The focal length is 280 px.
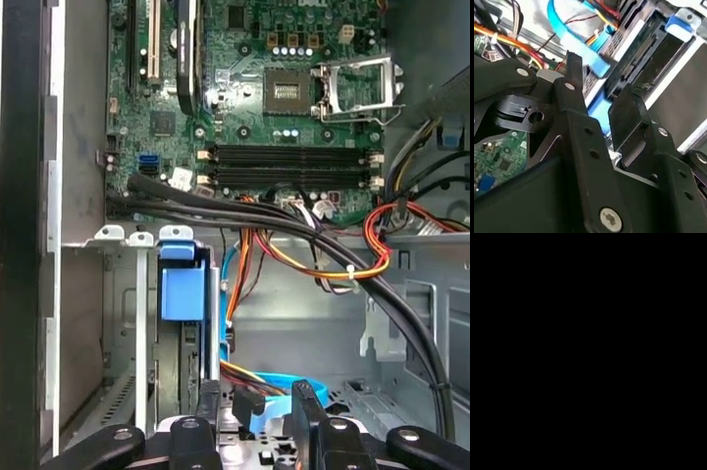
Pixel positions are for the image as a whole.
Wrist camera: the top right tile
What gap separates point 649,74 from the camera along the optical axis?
0.20m

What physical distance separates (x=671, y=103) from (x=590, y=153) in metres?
0.25

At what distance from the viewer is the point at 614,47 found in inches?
8.69

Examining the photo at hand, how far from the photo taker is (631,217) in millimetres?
77

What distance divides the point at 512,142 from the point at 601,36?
227 mm

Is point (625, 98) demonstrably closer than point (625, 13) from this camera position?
Yes

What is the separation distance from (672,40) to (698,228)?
0.464 feet

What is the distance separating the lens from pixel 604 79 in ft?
0.70

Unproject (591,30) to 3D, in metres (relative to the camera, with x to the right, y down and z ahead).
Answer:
(0.001, -0.105, 0.338)

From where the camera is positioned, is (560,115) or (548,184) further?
(560,115)

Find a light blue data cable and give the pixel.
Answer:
[555, 19]

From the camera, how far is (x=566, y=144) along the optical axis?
84mm

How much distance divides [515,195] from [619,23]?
0.20 m

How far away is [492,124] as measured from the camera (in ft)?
0.35

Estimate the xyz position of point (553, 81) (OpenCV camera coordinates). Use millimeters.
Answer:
(-16, -15, 118)

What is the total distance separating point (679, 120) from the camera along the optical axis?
0.28m

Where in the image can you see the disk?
(645, 57)

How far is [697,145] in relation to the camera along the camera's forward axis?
0.706 ft

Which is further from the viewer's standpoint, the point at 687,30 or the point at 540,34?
the point at 540,34
